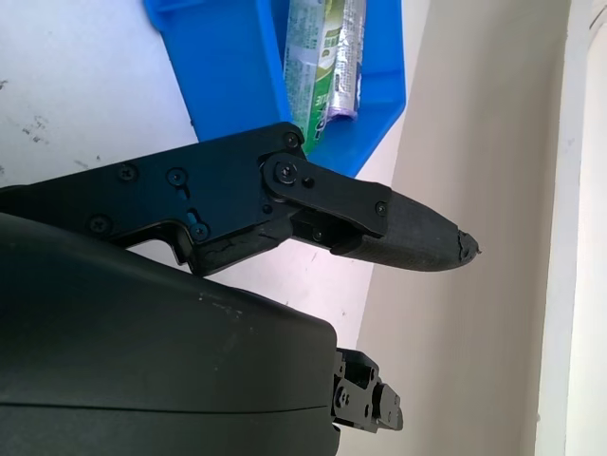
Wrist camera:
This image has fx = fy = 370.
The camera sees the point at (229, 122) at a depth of 22.1 cm.
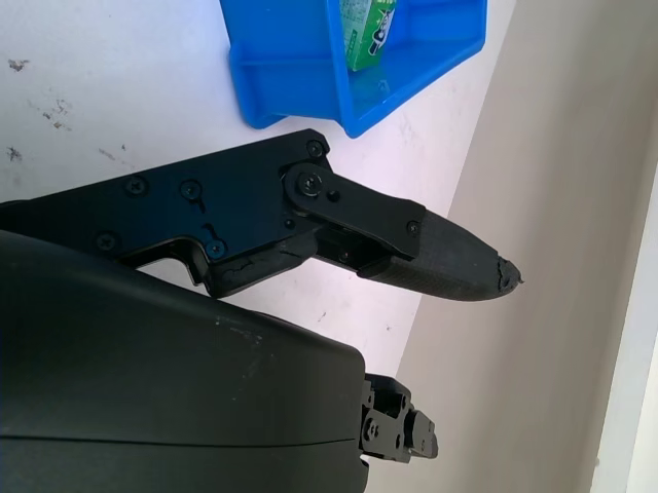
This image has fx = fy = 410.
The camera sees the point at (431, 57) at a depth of 30.3 cm.
